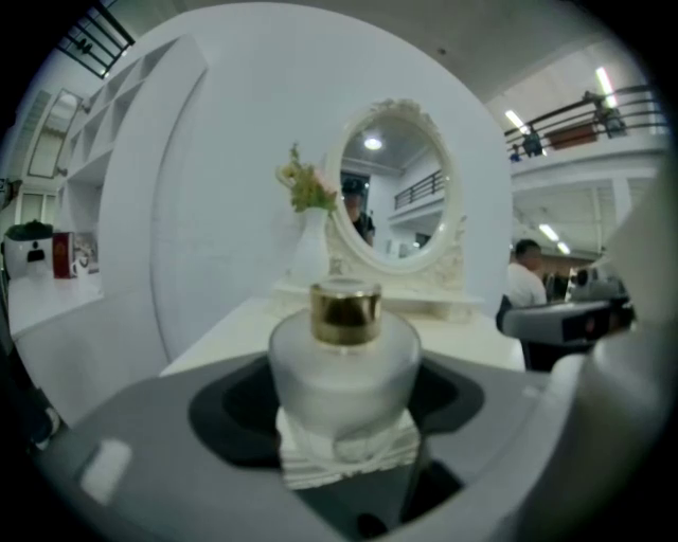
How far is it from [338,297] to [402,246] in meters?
0.546

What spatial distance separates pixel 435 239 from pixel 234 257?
0.746m

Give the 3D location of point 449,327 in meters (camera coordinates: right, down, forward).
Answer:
(0.348, 0.179, 0.433)

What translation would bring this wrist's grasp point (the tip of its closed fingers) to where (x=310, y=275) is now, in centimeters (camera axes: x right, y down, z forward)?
(-8.0, -4.2, 28.4)

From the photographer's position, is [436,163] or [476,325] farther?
[436,163]

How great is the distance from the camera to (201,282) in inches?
19.49

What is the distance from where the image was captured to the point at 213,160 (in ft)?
1.409

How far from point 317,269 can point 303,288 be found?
0.193ft

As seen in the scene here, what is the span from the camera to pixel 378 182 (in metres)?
0.515

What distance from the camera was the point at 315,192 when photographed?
0.357m

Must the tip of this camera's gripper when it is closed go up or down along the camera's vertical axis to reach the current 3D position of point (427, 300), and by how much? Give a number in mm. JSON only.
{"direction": "down", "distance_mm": 34}

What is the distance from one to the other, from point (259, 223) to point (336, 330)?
21.18 inches

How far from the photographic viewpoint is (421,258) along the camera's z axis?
1.782 feet

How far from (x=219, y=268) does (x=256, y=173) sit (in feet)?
1.191

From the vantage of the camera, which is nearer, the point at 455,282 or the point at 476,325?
the point at 476,325

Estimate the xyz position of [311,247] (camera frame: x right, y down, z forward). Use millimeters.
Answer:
(-68, -60, 388)

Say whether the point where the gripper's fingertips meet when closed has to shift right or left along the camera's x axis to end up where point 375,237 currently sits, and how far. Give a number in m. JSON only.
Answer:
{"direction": "right", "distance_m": 0.116}

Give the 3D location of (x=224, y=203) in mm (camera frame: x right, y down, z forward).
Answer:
(-407, -239, 467)

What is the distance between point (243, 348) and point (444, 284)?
67.9 cm

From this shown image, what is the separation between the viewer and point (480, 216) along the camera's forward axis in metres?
0.589

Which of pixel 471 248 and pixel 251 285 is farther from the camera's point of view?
pixel 471 248

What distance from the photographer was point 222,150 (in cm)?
42.9

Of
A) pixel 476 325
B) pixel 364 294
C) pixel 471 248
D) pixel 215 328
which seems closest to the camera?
pixel 364 294

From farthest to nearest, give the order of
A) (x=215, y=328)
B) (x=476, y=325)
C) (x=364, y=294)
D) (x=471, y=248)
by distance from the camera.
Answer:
(x=471, y=248)
(x=476, y=325)
(x=215, y=328)
(x=364, y=294)

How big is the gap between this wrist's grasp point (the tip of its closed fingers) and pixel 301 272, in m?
0.301

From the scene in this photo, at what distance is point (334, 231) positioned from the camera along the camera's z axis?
484 millimetres

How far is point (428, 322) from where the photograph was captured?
1.539 feet
